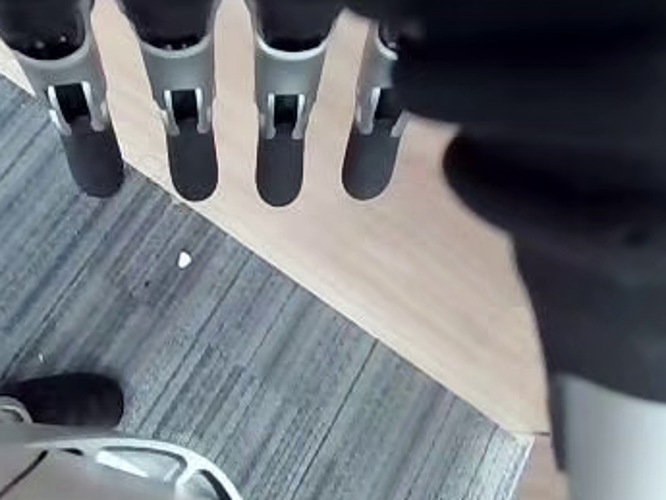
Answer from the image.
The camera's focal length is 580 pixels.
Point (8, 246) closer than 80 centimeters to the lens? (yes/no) yes
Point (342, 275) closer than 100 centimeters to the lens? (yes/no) yes
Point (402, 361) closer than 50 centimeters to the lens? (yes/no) no
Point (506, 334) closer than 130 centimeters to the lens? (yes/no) yes
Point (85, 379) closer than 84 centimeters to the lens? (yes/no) yes
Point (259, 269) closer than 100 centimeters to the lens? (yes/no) yes
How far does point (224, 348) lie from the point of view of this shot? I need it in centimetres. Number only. 62.0
